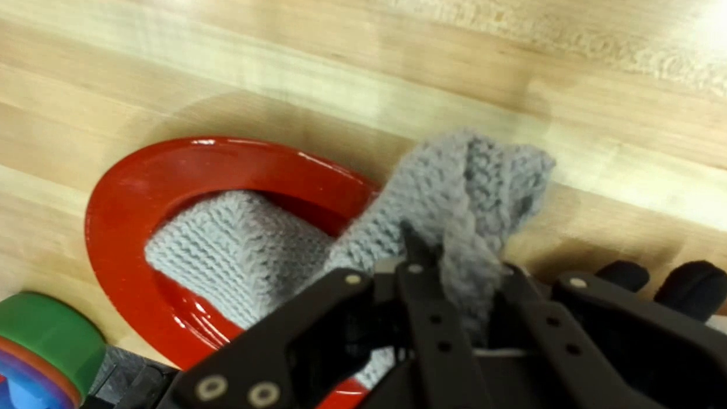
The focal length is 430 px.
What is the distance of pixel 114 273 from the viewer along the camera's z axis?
285mm

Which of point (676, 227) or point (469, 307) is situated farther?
point (676, 227)

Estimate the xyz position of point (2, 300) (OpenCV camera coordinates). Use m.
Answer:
(-0.348, 0.092, 0.409)

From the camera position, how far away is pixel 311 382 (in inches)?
3.93

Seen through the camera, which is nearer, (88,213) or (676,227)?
(676,227)

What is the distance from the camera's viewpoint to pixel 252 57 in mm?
193

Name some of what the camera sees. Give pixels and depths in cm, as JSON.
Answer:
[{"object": "grey knitted cloth", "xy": [418, 192], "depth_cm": 14.4}, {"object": "black glove", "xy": [695, 289], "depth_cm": 17.7}, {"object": "red plate", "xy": [116, 222], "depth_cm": 25.1}]

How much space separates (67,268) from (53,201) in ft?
0.249

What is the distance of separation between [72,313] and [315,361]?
37.0 centimetres

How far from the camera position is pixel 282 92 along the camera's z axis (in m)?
0.201

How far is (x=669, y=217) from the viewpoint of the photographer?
0.192 meters

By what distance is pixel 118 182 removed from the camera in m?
0.227

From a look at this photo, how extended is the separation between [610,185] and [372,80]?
114mm

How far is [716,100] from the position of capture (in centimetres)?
15.9

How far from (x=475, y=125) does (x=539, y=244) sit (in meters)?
0.074

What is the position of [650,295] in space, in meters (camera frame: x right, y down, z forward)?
(0.143, 0.045, 0.214)

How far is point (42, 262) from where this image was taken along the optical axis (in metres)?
0.348

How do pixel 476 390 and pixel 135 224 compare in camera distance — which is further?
pixel 135 224
